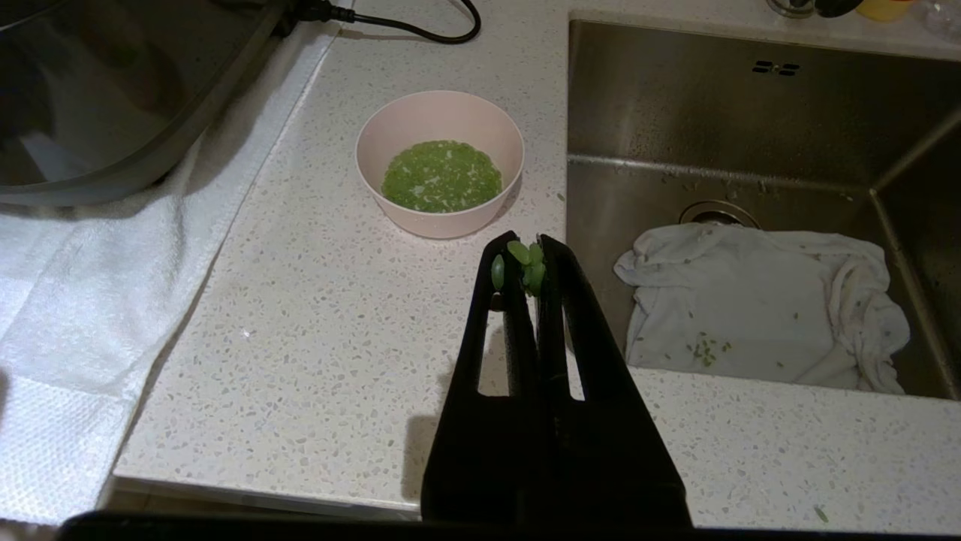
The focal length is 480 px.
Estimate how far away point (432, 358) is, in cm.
32.0
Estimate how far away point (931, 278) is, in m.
0.608
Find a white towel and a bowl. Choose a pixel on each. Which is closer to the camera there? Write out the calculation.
White towel: pixel (766, 306), depth ≈ 58.6 cm
Bowl: pixel (432, 115), depth ≈ 38.6 cm
Comparison: 38.6 < 58.6
Closer to the camera: bowl
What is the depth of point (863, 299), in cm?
59.6
